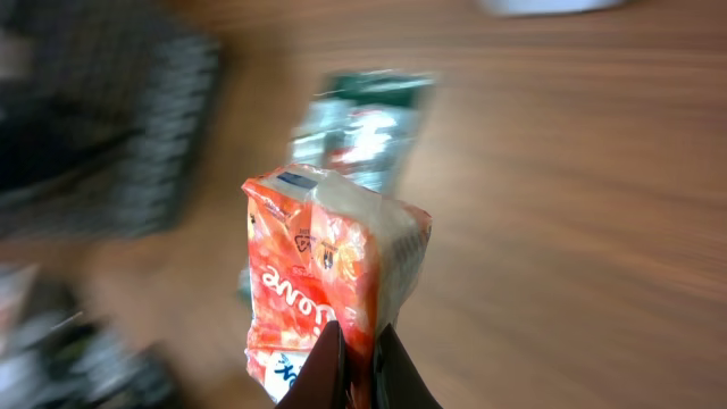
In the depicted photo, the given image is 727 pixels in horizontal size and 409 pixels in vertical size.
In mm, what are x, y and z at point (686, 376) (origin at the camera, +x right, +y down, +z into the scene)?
(191, 101, 214)

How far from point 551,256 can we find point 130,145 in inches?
21.88

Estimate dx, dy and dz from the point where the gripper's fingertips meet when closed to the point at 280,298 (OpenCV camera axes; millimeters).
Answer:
(-25, -5, 22)

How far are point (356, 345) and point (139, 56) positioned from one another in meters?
0.579

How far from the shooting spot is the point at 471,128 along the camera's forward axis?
32.6 cm

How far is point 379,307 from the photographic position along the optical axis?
0.276ft

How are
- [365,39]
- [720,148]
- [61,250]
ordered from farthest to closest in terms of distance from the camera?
[61,250]
[365,39]
[720,148]

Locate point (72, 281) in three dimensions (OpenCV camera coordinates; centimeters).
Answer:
(-64.9, 17.5, 82.2)

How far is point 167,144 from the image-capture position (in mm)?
572

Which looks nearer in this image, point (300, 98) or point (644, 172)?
point (644, 172)

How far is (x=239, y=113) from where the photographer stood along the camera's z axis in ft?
1.828

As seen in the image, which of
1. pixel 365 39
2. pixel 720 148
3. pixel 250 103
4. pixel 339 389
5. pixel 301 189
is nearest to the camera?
pixel 339 389

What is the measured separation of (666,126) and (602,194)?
58 mm

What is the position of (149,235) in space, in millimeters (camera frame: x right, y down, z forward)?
(-375, 58, 651)

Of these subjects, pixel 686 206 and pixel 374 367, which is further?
pixel 686 206

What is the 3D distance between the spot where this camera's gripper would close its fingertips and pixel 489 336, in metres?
0.223

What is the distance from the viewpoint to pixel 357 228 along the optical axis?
0.085 meters

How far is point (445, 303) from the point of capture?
0.308 meters

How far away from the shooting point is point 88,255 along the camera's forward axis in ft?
2.653

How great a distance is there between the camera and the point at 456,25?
0.359 meters

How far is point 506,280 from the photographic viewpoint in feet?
0.930

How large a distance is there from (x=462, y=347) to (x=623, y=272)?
126mm

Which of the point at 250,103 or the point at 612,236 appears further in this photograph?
the point at 250,103

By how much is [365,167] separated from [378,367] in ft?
1.000

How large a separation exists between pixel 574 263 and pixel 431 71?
0.219 meters

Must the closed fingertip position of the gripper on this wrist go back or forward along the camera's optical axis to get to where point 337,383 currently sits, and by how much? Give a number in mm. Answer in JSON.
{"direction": "back", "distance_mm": 26}

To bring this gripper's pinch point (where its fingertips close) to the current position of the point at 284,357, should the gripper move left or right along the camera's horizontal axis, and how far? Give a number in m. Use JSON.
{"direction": "left", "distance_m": 0.025}
